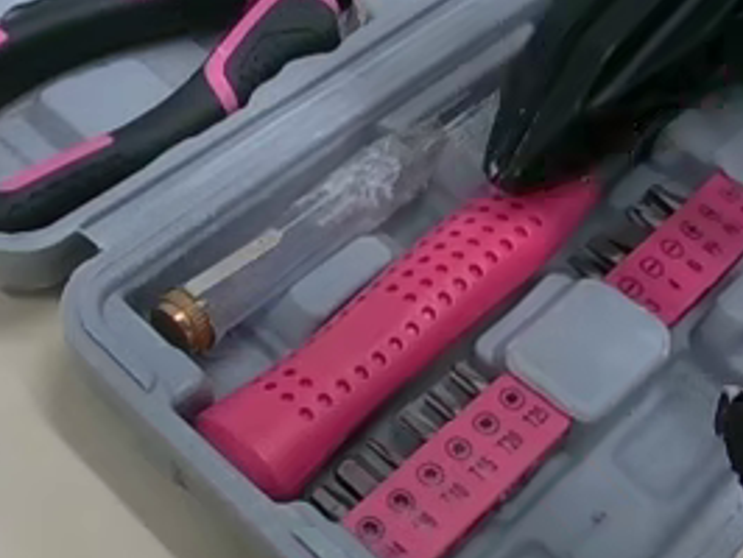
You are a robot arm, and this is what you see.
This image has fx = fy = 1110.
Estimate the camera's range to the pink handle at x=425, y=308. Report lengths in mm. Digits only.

206

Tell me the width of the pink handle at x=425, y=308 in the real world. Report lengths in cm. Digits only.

1.9

